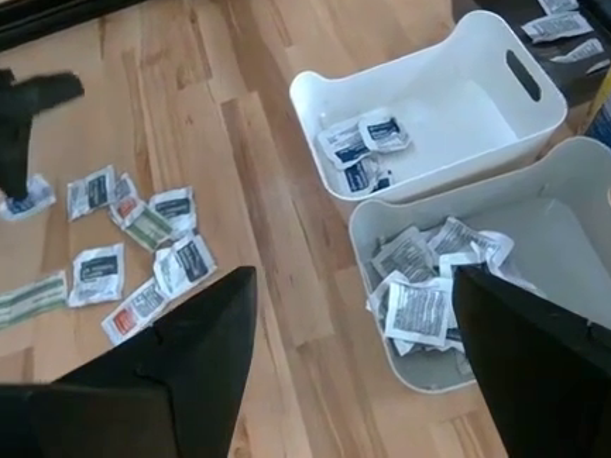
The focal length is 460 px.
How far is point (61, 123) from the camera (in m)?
0.530
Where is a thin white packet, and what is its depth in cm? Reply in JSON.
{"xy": [99, 265], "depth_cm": 43.3}
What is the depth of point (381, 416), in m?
0.340
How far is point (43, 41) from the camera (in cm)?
60.4
